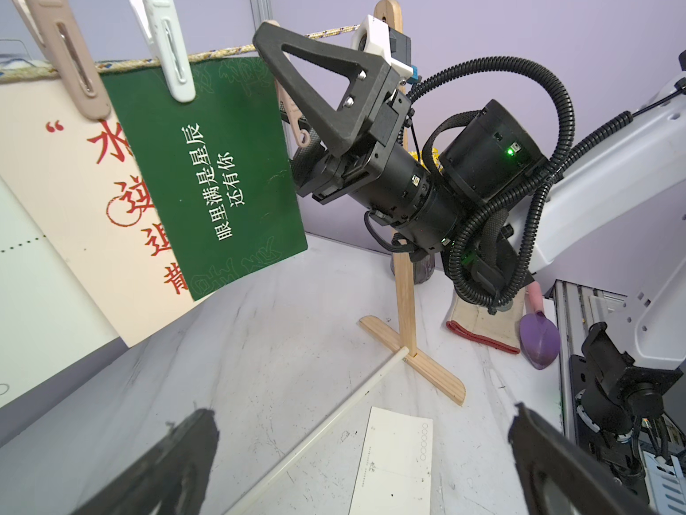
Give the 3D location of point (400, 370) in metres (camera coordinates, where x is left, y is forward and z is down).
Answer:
(-0.100, 0.503, 0.179)

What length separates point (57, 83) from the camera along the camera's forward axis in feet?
0.507

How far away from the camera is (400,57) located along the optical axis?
10.02 inches

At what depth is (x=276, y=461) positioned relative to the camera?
40.9cm

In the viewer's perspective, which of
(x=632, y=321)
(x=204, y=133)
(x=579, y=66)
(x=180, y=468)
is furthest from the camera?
(x=579, y=66)

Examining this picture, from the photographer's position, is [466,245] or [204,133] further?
[466,245]

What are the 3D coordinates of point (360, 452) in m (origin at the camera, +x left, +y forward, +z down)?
(-0.026, 0.406, 0.247)

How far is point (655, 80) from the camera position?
42.4cm

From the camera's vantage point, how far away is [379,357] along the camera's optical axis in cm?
52.6

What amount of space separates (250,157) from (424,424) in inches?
15.85

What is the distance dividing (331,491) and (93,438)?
1.143ft

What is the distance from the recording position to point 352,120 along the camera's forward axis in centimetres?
18.5

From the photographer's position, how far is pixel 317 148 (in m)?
0.239

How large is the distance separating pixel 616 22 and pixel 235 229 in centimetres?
61.9

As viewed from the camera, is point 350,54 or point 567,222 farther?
point 567,222

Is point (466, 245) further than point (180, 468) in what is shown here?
Yes

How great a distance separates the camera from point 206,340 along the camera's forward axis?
586 millimetres

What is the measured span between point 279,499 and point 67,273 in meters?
0.340

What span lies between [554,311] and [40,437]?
2.895ft

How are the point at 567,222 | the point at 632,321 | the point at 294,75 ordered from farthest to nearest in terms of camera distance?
the point at 632,321, the point at 567,222, the point at 294,75

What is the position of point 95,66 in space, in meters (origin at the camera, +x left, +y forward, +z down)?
(0.124, 0.161, -0.090)

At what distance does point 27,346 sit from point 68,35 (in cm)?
15.1

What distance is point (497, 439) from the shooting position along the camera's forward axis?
0.400 m
